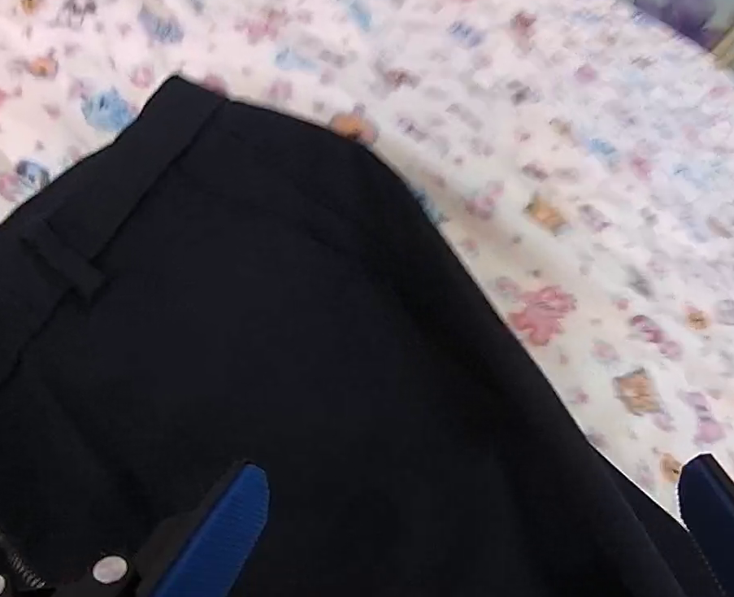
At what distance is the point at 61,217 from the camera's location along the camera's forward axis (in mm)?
191

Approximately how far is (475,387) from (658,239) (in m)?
0.277

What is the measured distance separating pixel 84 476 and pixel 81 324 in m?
0.057

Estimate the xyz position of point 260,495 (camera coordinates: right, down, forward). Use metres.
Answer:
(-0.027, 0.045, 0.110)

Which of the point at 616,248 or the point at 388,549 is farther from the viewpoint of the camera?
the point at 616,248

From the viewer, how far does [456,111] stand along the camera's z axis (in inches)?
13.33

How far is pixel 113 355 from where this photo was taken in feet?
0.561

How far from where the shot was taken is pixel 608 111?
48.6 centimetres

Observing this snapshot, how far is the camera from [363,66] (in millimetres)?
322

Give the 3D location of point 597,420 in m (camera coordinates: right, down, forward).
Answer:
(0.121, 0.065, 0.240)

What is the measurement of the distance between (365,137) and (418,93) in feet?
0.254

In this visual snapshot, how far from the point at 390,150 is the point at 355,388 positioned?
0.490 ft

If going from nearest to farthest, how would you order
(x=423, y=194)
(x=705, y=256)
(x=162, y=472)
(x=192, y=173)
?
(x=162, y=472) < (x=192, y=173) < (x=423, y=194) < (x=705, y=256)

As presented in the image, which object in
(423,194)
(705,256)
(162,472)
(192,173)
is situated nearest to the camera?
(162,472)

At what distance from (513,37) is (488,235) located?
311 millimetres

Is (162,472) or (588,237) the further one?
(588,237)

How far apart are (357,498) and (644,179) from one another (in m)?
0.421

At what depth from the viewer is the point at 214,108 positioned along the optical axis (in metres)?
0.249

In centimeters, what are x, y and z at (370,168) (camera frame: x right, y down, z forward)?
(0.0, -6.8, 26.0)

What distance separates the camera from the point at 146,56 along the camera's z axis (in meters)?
0.268

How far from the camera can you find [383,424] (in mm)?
196

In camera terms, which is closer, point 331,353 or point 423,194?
point 331,353

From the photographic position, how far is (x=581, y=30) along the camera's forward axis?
1.937 feet
